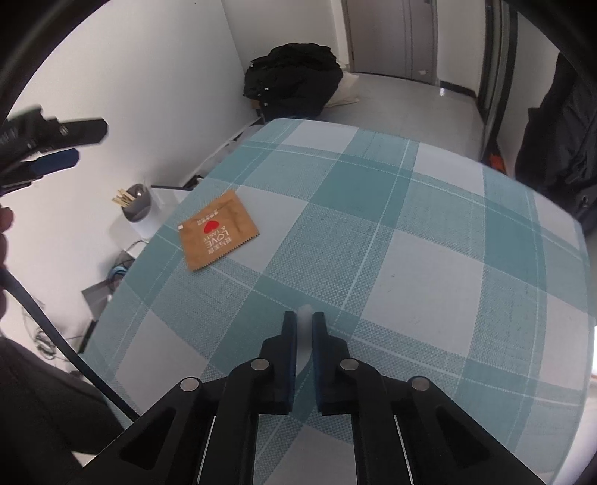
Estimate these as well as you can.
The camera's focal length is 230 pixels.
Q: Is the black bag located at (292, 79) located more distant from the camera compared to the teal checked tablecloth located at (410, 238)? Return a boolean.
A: true
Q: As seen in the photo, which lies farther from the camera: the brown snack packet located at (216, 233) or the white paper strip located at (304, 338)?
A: the brown snack packet
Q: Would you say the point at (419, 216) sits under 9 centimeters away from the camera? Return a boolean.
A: false
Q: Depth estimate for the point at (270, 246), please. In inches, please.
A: 6.6 inches
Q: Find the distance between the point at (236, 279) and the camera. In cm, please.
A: 15.9 centimeters
